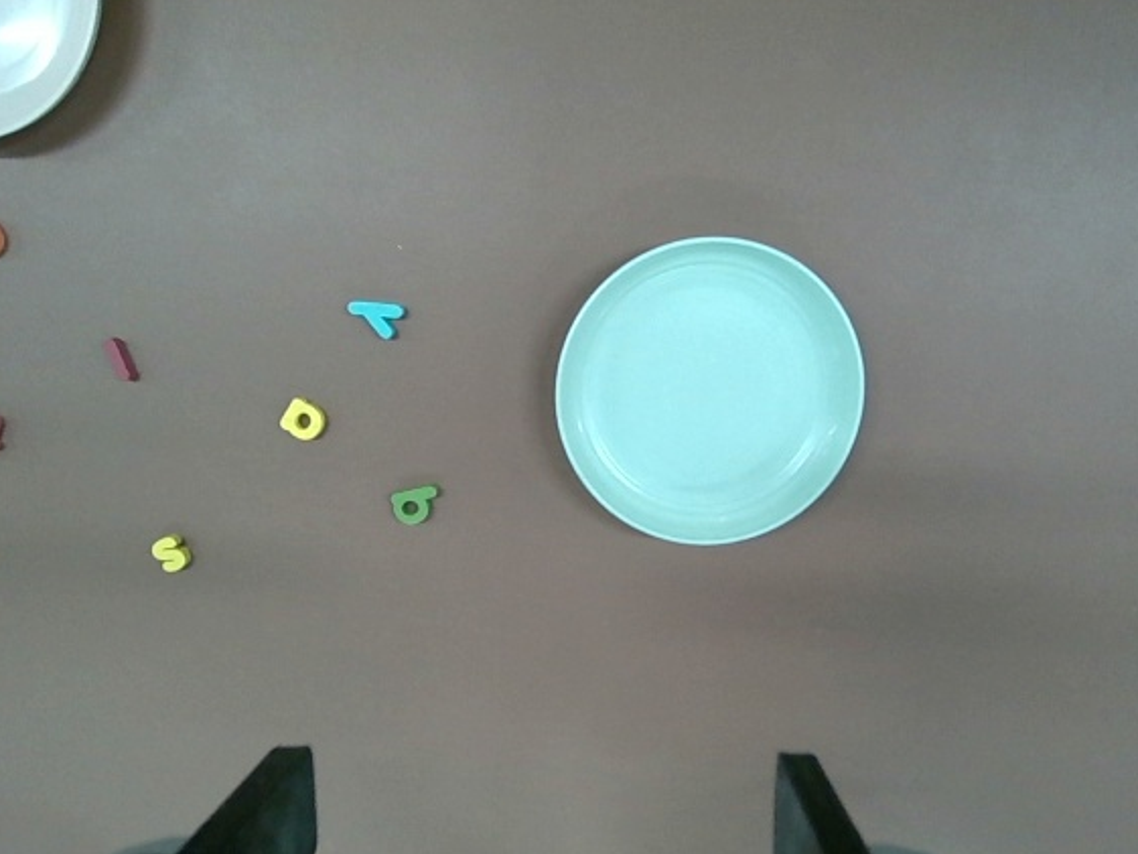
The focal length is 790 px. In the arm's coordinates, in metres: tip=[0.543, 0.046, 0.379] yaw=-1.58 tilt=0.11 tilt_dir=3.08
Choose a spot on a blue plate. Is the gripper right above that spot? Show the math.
Blue plate: at (713, 364)
Spot straight below the gripper: (584, 448)
Offset right in the image ≈ 0.086 m
Offset up in the image ≈ 0.054 m
Image right, in the arm's axes = (cos(yaw), sin(yaw)) = (cos(-1.58), sin(-1.58)) = (-0.009, -1.000)
Image up, in the arm's axes = (-sin(yaw), cos(yaw)) = (1.000, -0.009)
Move = offset right * image right + offset up * image up = 0.086 * (-0.009, -1.000) + 0.054 * (1.000, -0.009) = (0.053, -0.086) m
New position = tip + move = (0.543, 0.046) + (0.053, -0.086) = (0.596, -0.040) m
Distance to move = sqrt(0.053^2 + (-0.086)^2) = 0.101 m
Lined up (within 0.02 m)? 0.101 >= 0.02, so no
